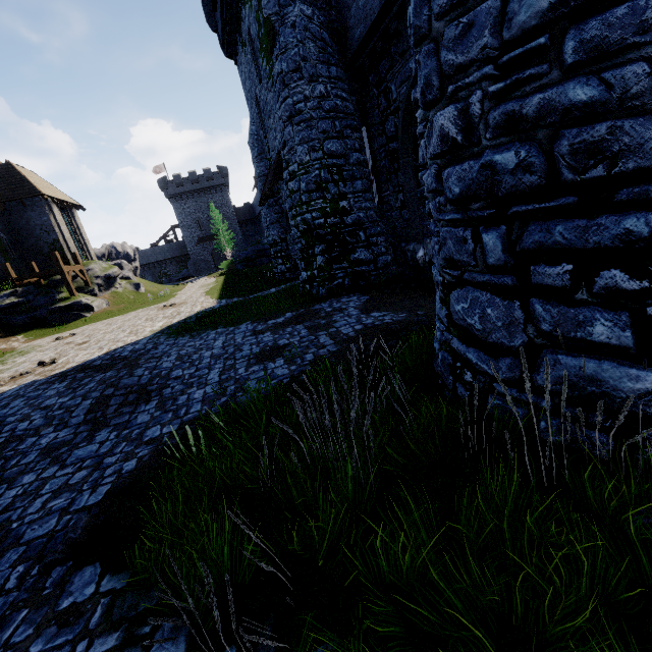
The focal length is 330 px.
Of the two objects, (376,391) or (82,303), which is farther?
(82,303)

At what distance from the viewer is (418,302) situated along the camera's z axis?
10.2m

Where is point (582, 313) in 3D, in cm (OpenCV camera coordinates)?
(220, -11, 280)

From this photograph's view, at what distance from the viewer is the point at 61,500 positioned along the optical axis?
13.9 ft

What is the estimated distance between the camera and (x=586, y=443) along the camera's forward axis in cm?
295

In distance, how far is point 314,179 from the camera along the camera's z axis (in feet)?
40.4

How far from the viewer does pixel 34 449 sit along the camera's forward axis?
5836 millimetres

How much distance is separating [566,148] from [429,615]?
354 centimetres

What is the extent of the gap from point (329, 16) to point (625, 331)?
50.7 ft

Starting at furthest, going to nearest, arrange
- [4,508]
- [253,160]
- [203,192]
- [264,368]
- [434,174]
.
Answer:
[203,192], [253,160], [264,368], [4,508], [434,174]

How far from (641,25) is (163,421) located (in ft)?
24.2

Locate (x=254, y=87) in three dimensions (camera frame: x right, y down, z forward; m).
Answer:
(-3.77, -12.54, 17.11)

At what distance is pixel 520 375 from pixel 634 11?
115 inches

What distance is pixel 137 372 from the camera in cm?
849

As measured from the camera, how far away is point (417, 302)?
33.6ft

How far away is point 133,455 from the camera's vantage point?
498 cm

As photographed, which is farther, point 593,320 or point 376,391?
point 376,391

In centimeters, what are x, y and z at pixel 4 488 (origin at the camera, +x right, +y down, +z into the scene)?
(-479, 242, 486)

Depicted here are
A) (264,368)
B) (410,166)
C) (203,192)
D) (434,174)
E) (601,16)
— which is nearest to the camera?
(601,16)

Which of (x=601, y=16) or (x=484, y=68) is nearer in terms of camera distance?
(x=601, y=16)

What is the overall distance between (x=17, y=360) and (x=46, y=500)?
13450 mm

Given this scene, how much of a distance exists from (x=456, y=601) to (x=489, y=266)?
288 centimetres

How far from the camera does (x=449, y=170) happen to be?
3510mm
